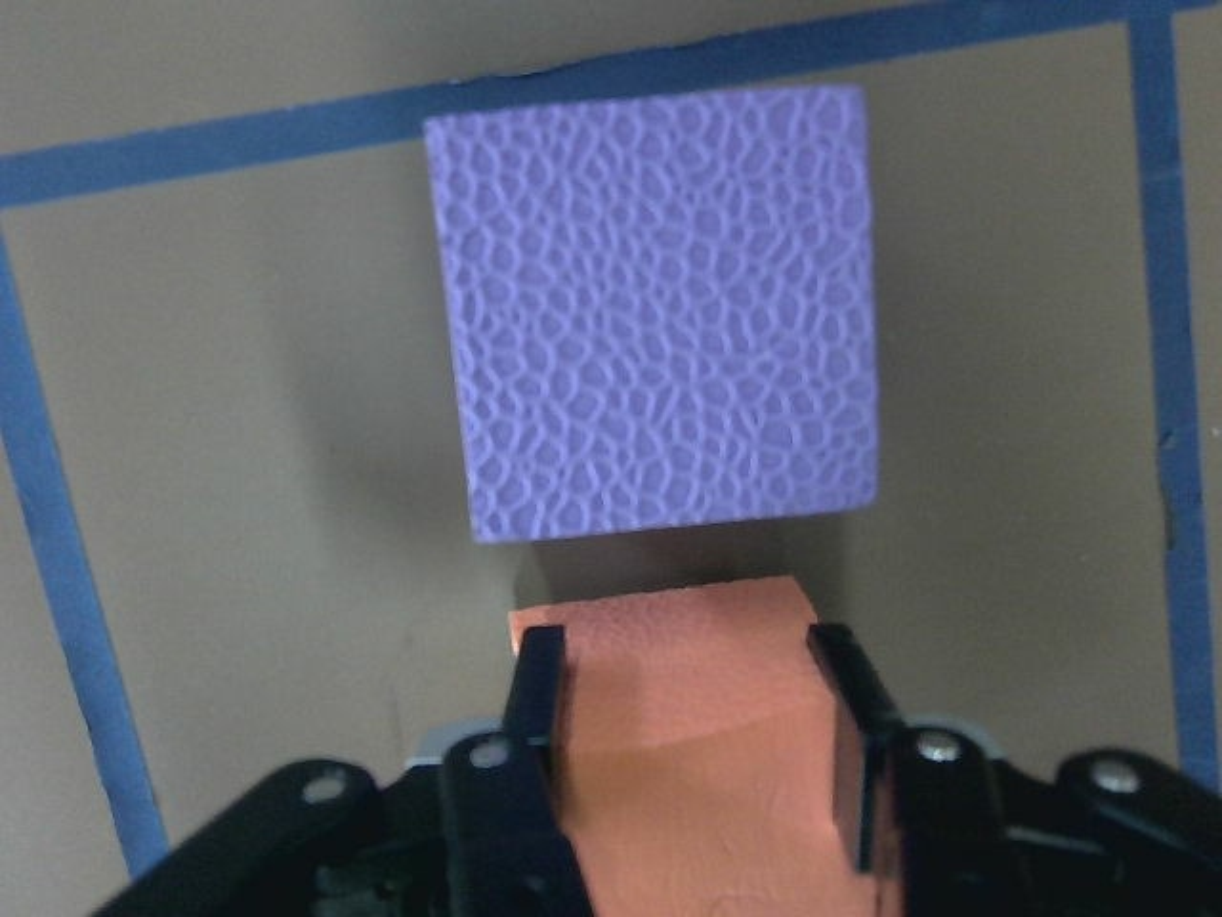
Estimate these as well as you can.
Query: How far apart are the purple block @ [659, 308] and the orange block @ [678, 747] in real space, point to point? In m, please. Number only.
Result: 0.064
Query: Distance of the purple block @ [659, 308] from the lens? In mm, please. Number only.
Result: 123
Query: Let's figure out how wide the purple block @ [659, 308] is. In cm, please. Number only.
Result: 5.9
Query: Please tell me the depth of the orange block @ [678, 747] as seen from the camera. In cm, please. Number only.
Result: 13.2
